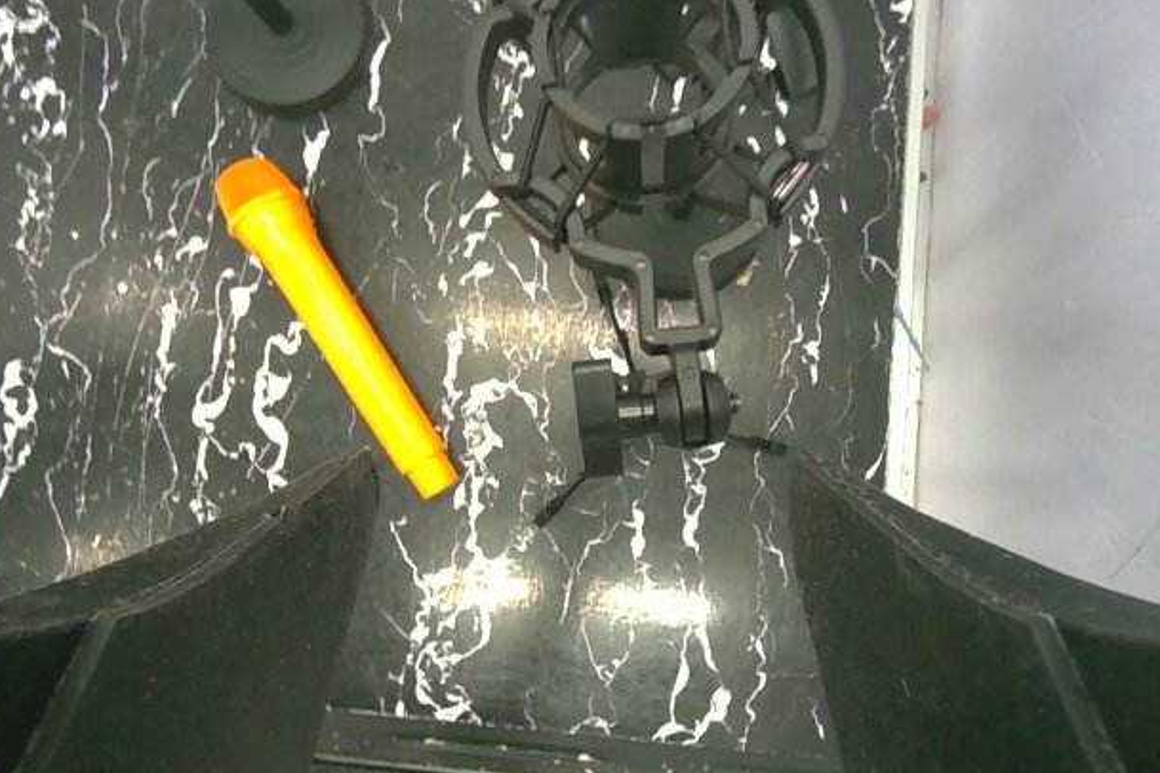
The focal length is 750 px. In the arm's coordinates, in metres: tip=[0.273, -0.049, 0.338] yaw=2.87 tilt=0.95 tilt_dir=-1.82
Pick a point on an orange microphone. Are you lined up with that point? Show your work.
Orange microphone: at (265, 208)
Where the gripper would land if lowered straight down: (581, 464)
Error right in the image: about -0.196 m
Error up in the image: about 0.140 m
Image right, in the arm's axes = (cos(yaw), sin(yaw)) = (cos(2.87), sin(2.87)) = (-0.963, 0.268)
Image up, in the arm's axes = (-sin(yaw), cos(yaw)) = (-0.268, -0.963)
Move = error right * image right + error up * image up = -0.196 * (-0.963, 0.268) + 0.140 * (-0.268, -0.963) = (0.151, -0.187) m
New position = tip + move = (0.273, -0.049) + (0.151, -0.187) = (0.424, -0.236) m
Distance to move = sqrt(0.151^2 + (-0.187)^2) = 0.240 m
Lined up (within 0.02 m)? 0.240 >= 0.02, so no
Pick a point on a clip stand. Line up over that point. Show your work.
Clip stand: at (290, 18)
Where the gripper would land if lowered straight down: (581, 464)
Error right in the image: about -0.193 m
Error up in the image: about 0.269 m
Image right, in the arm's axes = (cos(yaw), sin(yaw)) = (cos(2.87), sin(2.87)) = (-0.963, 0.268)
Image up, in the arm's axes = (-sin(yaw), cos(yaw)) = (-0.268, -0.963)
Move = error right * image right + error up * image up = -0.193 * (-0.963, 0.268) + 0.269 * (-0.268, -0.963) = (0.114, -0.311) m
New position = tip + move = (0.273, -0.049) + (0.114, -0.311) = (0.387, -0.360) m
Distance to move = sqrt(0.114^2 + (-0.311)^2) = 0.331 m
Lined up to begin with (within 0.02 m)? 0.331 >= 0.02, so no
